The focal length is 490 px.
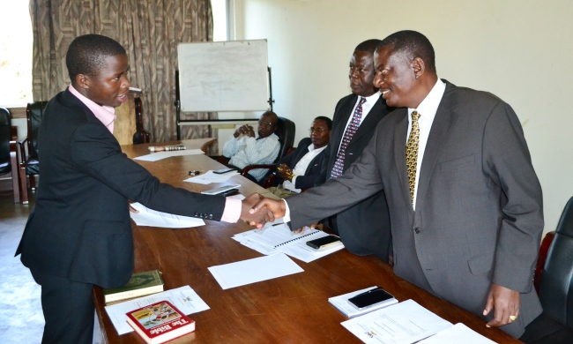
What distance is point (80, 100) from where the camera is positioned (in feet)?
5.66

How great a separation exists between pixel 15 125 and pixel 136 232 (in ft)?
16.6

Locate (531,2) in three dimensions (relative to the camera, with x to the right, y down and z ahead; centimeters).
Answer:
(136, -94, 273)

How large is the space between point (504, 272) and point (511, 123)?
46 centimetres

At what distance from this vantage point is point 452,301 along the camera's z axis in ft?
5.41

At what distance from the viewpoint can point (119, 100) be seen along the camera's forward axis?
186cm

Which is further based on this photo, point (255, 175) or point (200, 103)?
point (200, 103)

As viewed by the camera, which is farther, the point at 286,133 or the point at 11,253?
the point at 286,133

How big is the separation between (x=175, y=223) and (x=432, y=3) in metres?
2.39

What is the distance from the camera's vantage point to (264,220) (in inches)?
84.1

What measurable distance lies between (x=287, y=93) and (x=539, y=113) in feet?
12.2

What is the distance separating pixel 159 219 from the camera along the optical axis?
97.0 inches

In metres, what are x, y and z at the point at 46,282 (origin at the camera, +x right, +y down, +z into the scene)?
(-0.86, 0.39, 1.76)

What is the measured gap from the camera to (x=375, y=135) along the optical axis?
196cm

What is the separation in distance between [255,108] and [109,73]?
4510 mm

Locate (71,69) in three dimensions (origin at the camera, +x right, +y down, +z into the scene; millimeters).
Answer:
(-759, -363, 1742)

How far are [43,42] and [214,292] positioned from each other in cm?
594

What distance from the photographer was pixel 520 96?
286cm

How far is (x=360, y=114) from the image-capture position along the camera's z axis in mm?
2598

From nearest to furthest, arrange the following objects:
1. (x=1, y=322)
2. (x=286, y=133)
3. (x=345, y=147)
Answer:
(x=345, y=147) < (x=1, y=322) < (x=286, y=133)

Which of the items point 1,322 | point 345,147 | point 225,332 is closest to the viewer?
point 225,332

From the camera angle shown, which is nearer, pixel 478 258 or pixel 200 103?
pixel 478 258

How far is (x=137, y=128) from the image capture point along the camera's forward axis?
20.2 feet
